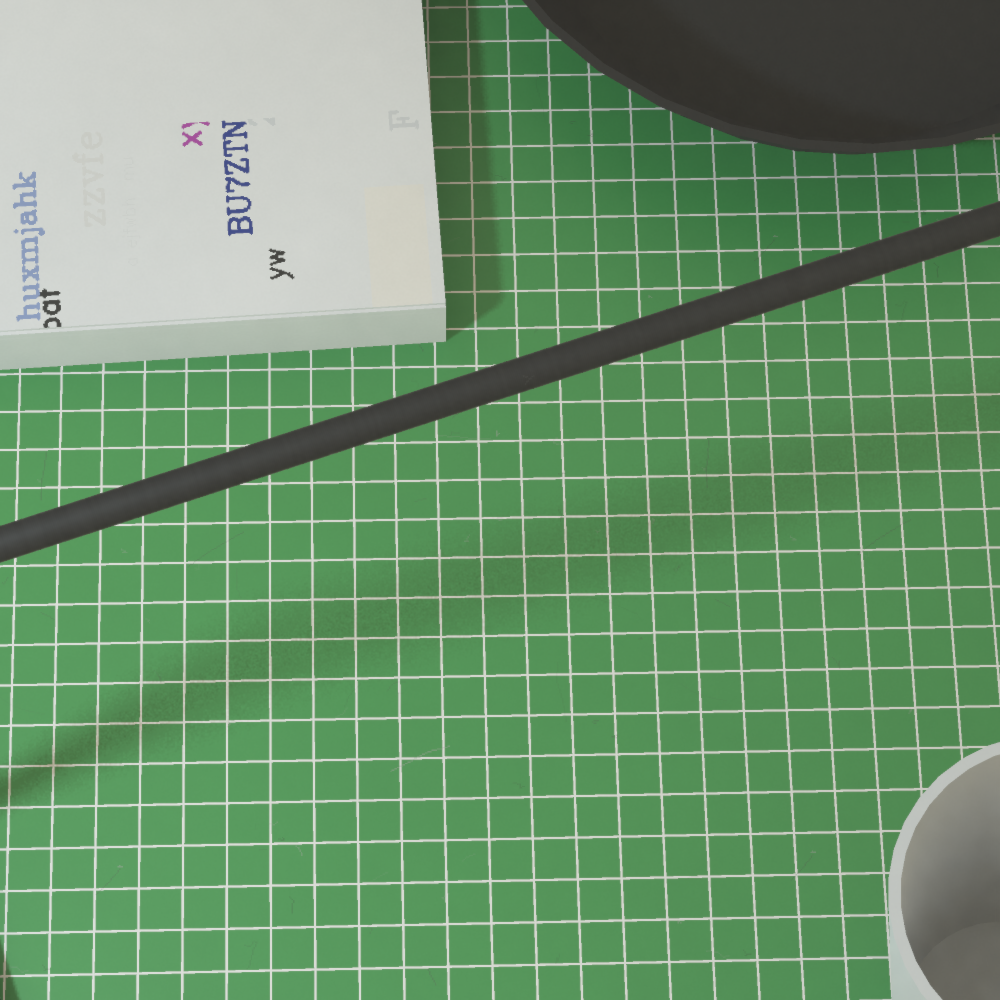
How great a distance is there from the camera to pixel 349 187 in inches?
43.41

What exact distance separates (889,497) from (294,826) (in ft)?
0.638

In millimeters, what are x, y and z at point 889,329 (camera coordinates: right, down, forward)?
(113, -49, 1113)

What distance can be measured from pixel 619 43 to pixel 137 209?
15.6 centimetres

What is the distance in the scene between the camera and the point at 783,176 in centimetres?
113.3

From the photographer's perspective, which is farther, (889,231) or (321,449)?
(889,231)

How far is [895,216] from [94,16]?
24.2 centimetres

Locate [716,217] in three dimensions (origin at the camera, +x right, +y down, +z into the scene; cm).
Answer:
(6.4, -8.3, 112.7)

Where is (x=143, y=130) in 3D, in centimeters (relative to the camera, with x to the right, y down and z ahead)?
(-10.3, -10.7, 110.9)

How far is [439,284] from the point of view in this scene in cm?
109.1

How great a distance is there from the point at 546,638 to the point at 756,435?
0.286 feet

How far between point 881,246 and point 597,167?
0.221 m

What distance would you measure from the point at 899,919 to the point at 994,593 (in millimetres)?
175

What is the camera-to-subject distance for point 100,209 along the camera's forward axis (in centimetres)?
109.9

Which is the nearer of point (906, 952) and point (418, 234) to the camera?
point (906, 952)

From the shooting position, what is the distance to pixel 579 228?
1.125m

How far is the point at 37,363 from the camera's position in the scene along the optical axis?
110.2cm

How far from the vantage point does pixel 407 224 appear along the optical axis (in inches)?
43.24

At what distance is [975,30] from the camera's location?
3.768 feet

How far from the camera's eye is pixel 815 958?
3.405 feet

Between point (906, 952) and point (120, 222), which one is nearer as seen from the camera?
point (906, 952)
